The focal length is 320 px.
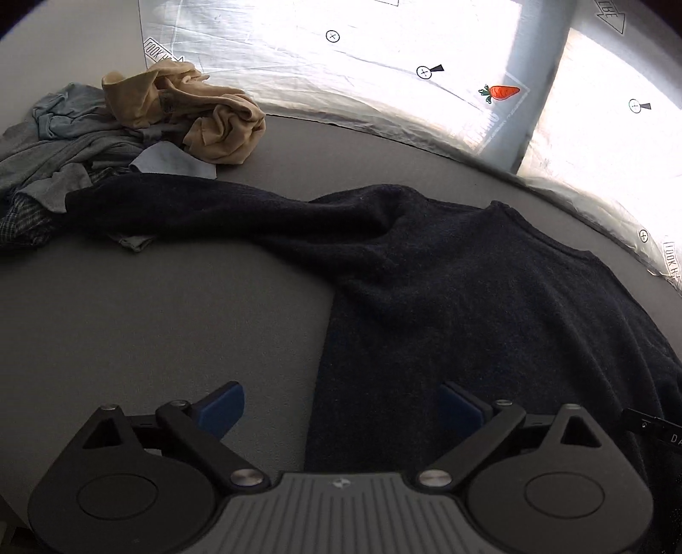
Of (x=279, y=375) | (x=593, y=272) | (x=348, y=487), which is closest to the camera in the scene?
(x=348, y=487)

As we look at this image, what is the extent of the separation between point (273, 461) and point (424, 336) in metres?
0.144

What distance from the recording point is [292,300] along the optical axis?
28.0 cm

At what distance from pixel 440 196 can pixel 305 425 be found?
0.376 metres

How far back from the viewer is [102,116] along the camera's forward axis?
13.41 inches

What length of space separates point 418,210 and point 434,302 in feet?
0.478

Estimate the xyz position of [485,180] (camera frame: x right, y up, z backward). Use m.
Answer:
(0.271, 0.241, -0.512)

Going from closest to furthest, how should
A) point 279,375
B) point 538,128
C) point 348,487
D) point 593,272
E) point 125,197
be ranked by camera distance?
point 348,487 < point 279,375 < point 125,197 < point 593,272 < point 538,128

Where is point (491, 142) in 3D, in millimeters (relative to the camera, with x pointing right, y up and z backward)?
(293, 324, -503)

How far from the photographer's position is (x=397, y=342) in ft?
0.782

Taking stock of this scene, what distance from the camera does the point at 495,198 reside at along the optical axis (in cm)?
47.1

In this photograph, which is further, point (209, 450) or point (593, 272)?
point (593, 272)

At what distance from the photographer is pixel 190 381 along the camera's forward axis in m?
0.219

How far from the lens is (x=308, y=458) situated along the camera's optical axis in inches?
7.33

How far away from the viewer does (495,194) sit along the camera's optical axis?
481mm

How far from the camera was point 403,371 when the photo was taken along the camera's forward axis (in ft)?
0.730

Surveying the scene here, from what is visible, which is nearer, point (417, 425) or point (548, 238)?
point (417, 425)

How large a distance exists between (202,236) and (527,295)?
0.362 meters

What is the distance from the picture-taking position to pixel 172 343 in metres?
0.236

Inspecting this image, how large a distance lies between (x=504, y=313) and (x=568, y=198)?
0.436 metres

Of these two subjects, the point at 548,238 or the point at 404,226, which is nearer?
the point at 404,226

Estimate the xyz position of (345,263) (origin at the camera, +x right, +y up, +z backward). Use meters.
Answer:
(0.005, 0.042, -0.283)

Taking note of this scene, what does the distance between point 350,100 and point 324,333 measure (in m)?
0.543
